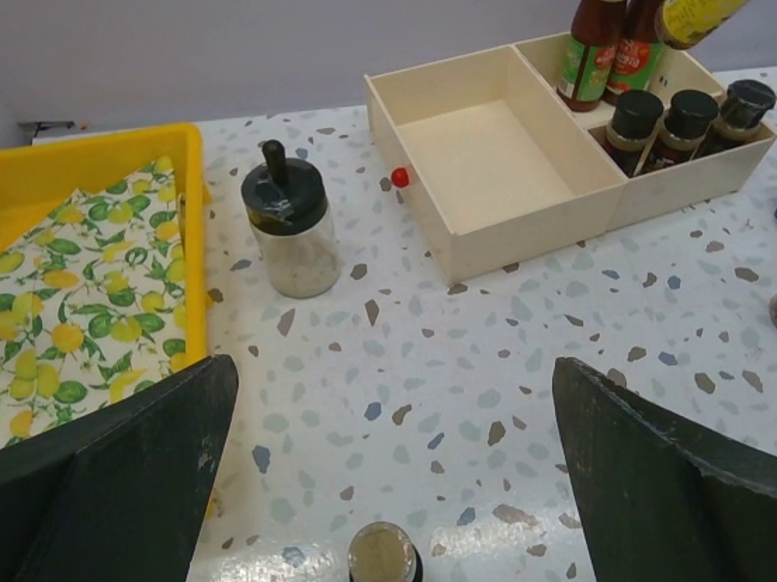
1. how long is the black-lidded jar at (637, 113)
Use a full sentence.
A ruler laid along the black-lidded jar at (637, 113) would read about 0.066 m.
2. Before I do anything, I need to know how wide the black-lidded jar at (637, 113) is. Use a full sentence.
From the image, the width of the black-lidded jar at (637, 113) is estimated at 0.036 m.
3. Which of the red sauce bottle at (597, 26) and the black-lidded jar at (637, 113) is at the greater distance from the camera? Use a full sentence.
Between the black-lidded jar at (637, 113) and the red sauce bottle at (597, 26), the one that lies farther from the camera is the red sauce bottle.
